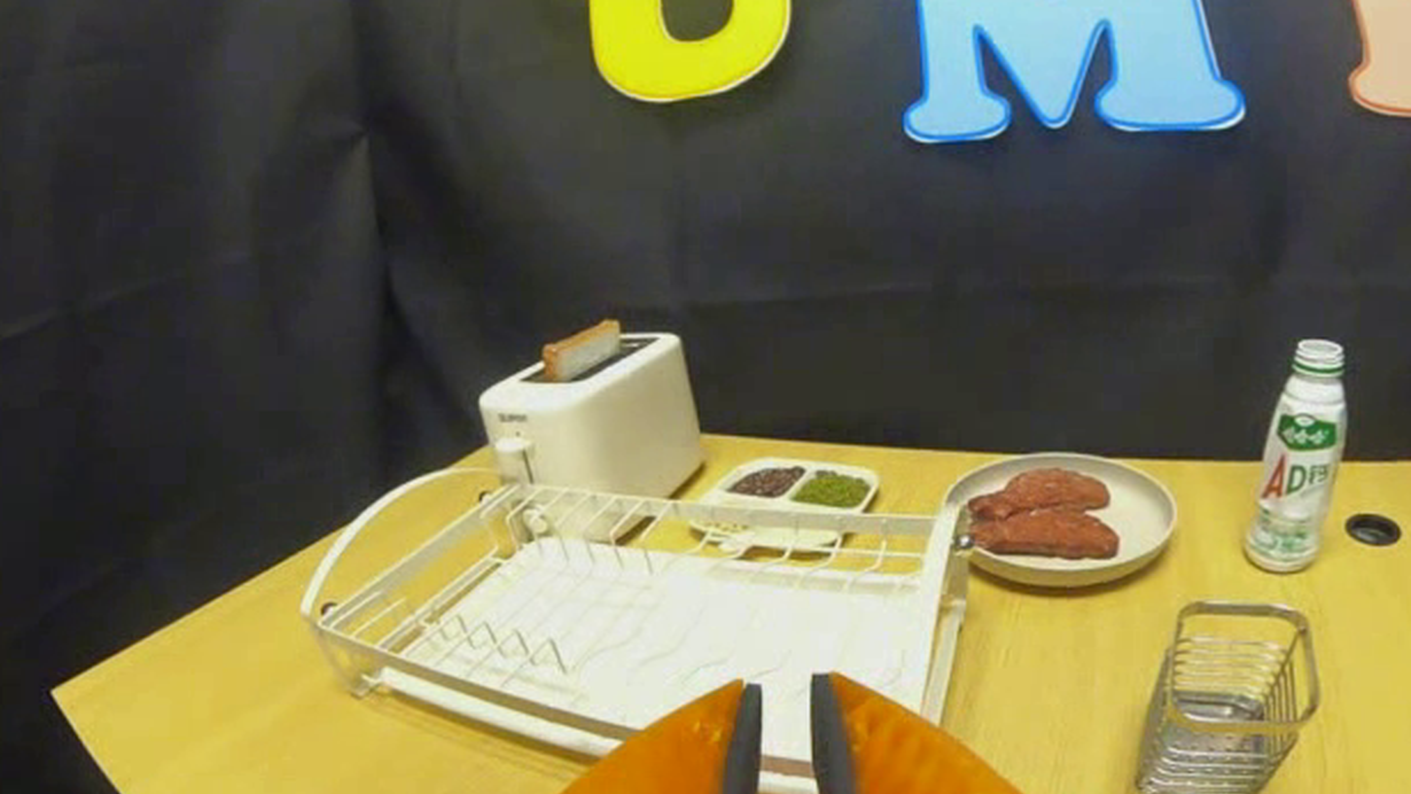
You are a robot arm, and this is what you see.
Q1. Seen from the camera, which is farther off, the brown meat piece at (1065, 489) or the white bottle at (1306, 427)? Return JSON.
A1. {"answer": "brown meat piece"}

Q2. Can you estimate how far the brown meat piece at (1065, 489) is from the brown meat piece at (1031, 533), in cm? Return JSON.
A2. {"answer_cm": 8.5}

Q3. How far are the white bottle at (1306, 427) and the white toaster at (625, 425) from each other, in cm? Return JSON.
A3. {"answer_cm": 56.4}

